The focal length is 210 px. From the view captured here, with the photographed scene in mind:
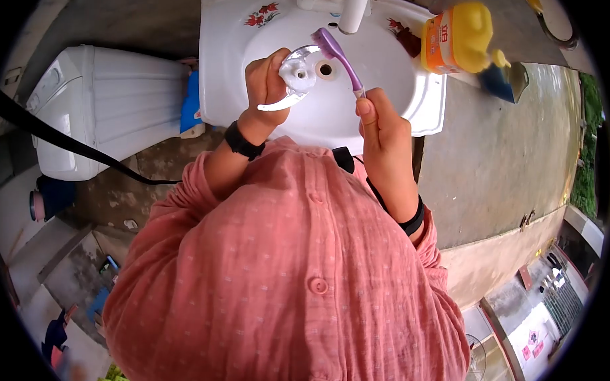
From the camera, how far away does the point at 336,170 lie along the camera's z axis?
0.255 m

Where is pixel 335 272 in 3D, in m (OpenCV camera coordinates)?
(0.027, 0.072, 0.168)

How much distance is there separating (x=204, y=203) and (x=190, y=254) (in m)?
0.115

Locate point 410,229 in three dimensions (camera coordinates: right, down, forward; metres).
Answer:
(0.135, 0.051, 0.234)

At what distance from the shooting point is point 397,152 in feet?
0.603

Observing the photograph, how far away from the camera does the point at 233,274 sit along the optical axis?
0.147 m

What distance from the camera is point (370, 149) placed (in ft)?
0.653

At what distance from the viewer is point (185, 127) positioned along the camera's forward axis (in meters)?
0.803

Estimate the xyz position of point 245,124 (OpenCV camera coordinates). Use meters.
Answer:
(-0.075, -0.083, 0.241)

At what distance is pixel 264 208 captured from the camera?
18.8cm

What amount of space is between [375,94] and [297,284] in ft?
0.626

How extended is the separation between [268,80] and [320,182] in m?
0.131

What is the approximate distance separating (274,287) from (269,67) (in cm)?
19.9

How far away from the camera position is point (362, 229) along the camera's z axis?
0.199 meters

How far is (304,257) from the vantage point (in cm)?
17.3

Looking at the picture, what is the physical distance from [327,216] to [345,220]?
0.84 inches

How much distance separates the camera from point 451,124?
103.3 cm
